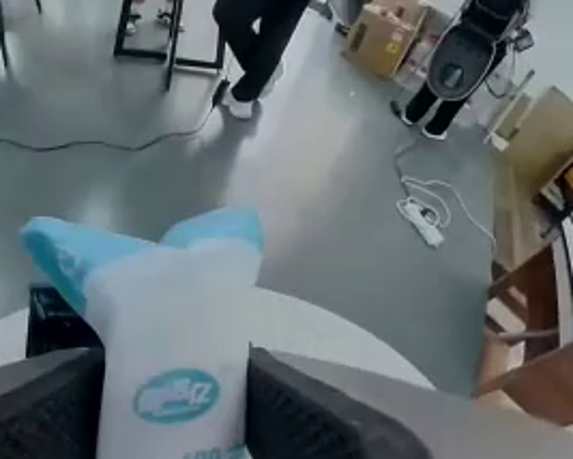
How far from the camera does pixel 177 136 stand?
4.625 feet

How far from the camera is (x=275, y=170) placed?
1528mm

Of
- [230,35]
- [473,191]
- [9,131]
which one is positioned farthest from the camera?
[473,191]

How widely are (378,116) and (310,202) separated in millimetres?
1261

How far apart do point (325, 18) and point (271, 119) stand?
9.978ft

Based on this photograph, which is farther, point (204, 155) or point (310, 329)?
point (204, 155)

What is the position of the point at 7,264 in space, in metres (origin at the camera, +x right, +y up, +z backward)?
(-0.826, -0.133, -0.749)

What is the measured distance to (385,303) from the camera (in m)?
1.318

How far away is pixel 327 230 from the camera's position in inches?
56.05

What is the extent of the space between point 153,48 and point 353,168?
152.9cm

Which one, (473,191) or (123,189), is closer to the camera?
(123,189)

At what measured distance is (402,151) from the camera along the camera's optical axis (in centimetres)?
215.4

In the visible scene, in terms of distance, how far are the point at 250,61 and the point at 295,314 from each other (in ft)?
4.853

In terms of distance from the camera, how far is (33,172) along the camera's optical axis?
960mm

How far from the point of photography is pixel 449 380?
4.078 ft

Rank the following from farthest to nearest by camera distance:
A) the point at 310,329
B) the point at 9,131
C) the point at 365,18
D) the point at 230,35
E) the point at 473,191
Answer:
1. the point at 365,18
2. the point at 473,191
3. the point at 230,35
4. the point at 9,131
5. the point at 310,329

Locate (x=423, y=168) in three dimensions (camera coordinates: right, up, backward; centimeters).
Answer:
(88.6, 37.0, -211.7)

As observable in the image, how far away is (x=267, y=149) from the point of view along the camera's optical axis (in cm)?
160.7

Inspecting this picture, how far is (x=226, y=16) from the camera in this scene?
4.127 ft

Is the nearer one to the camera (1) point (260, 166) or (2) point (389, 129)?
(1) point (260, 166)

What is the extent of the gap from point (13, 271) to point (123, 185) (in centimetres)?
52.0

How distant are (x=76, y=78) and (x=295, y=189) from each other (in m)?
1.312

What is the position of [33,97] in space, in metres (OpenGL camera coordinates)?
(-1.201, 0.647, -1.177)
